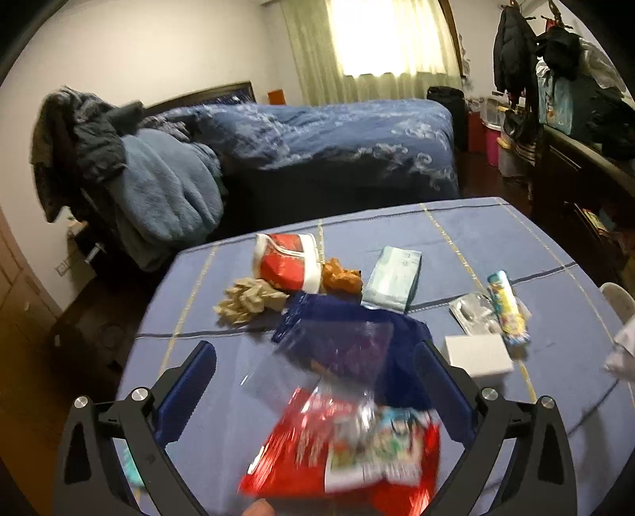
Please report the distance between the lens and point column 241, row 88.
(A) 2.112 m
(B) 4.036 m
A

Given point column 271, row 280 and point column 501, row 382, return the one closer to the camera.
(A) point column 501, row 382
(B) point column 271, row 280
A

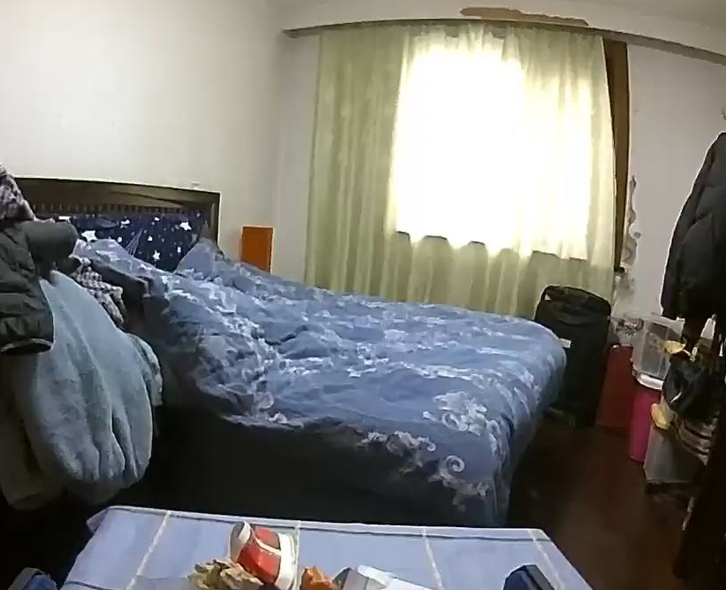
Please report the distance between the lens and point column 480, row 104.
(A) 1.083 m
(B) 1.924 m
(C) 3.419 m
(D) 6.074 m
C

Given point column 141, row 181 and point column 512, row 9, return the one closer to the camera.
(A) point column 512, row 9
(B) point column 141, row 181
B

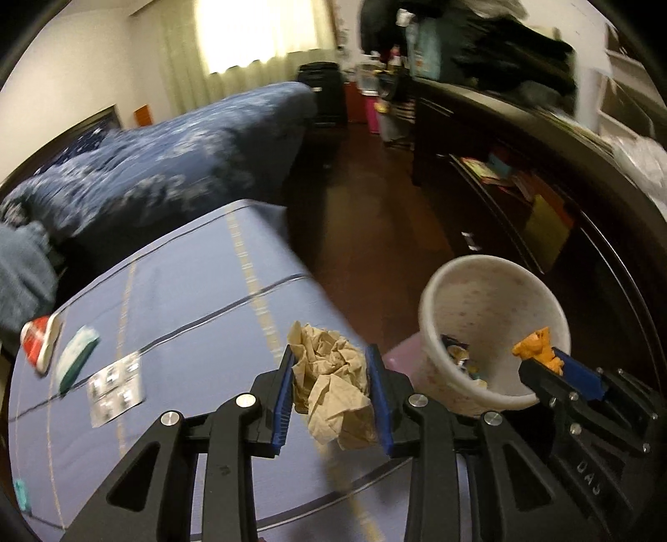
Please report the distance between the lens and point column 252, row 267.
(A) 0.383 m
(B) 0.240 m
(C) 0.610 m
B

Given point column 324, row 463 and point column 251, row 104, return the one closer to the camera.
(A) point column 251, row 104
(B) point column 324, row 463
B

